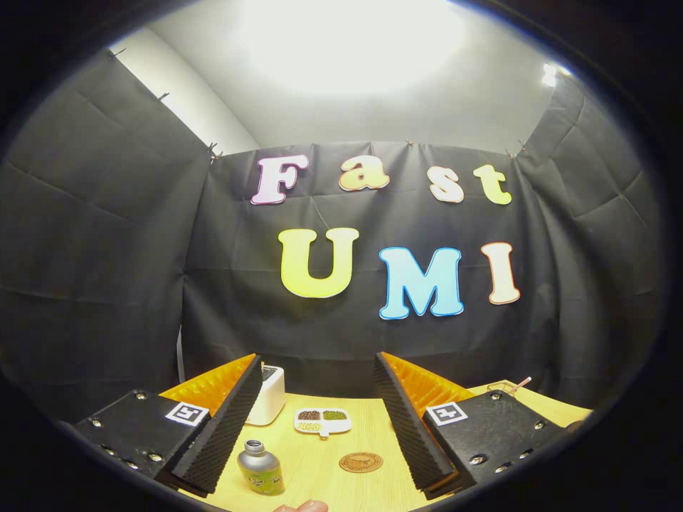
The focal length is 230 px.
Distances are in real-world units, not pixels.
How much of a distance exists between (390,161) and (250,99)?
1.871 meters

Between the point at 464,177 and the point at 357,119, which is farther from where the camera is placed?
the point at 357,119

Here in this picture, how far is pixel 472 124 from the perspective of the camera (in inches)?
66.96

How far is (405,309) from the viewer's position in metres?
0.784

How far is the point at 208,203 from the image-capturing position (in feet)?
3.271

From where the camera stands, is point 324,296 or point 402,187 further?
point 402,187

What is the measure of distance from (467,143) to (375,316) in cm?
234.2

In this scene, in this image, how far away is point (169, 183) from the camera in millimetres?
814

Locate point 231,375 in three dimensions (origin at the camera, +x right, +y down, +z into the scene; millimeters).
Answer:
(-64, 81, 109)

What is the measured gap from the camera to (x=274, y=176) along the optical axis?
3.436 feet

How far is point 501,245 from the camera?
2.824 feet

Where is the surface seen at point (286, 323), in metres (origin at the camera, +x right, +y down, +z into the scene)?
(-0.193, 0.276, 0.777)

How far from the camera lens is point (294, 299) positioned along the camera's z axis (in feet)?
2.649

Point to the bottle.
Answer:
[261, 468]

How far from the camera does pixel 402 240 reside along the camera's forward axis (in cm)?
88.7

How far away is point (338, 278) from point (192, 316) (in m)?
0.627

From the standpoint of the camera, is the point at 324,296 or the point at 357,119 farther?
the point at 357,119

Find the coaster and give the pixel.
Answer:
(361,462)

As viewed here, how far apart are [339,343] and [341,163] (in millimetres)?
921
